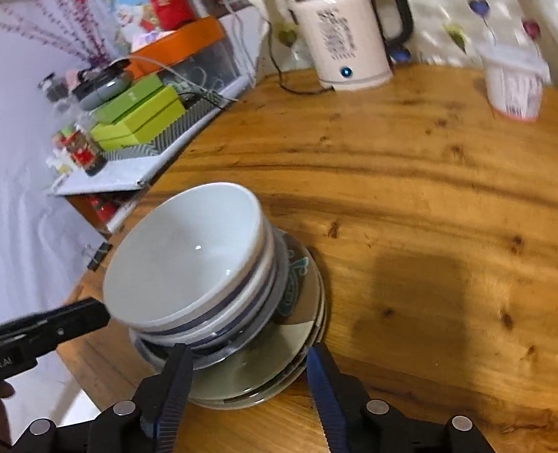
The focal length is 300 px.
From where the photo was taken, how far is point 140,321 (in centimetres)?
13.5

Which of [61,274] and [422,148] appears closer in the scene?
[422,148]

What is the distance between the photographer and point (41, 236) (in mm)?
869

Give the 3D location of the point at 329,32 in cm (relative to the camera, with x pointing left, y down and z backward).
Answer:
(-9.1, -32.6, -41.0)

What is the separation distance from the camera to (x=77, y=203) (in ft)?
3.202

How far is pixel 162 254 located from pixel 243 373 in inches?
3.89

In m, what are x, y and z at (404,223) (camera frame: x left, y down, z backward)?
(-0.112, -0.005, -0.248)

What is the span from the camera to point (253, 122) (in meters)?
0.503

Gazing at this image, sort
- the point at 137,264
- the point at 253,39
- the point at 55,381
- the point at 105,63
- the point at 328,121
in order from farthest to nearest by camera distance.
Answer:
the point at 55,381 > the point at 105,63 > the point at 253,39 > the point at 328,121 > the point at 137,264

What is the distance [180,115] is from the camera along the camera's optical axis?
0.631 metres

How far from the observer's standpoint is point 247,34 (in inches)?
27.54

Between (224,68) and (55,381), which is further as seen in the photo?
(55,381)

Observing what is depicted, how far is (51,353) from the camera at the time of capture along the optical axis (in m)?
0.907

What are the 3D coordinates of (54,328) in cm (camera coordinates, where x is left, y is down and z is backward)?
(13.8, 5.9, -13.5)

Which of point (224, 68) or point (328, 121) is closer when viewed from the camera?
point (328, 121)

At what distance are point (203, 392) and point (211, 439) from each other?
0.149 ft

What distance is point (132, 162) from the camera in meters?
0.614

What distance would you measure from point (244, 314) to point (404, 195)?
0.664ft

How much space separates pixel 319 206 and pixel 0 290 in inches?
45.87

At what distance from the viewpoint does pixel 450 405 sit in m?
0.137

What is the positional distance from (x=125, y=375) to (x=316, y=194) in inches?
10.60

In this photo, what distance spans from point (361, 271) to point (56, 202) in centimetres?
116.4

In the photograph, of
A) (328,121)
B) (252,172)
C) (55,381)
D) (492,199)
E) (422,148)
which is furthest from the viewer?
(55,381)
